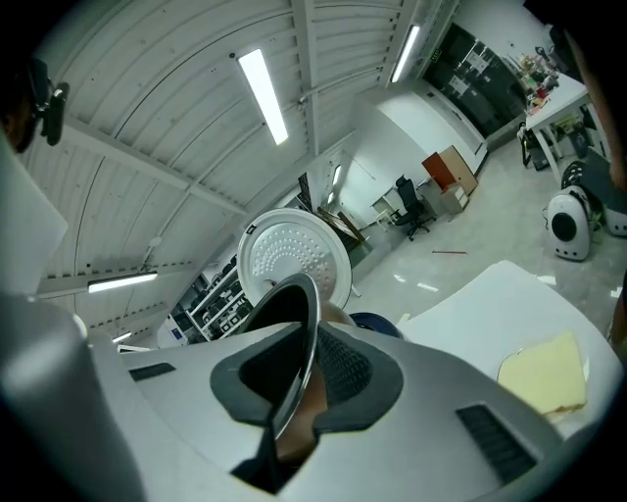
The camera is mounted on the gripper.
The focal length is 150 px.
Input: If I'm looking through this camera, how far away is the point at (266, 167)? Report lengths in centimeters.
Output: Estimated at 255.2 cm.
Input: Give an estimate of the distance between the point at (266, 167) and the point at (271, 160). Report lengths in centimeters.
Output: Estimated: 16.4 cm.
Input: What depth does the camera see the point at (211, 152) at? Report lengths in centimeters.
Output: That's 148.0 cm.
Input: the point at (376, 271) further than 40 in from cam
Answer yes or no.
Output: yes
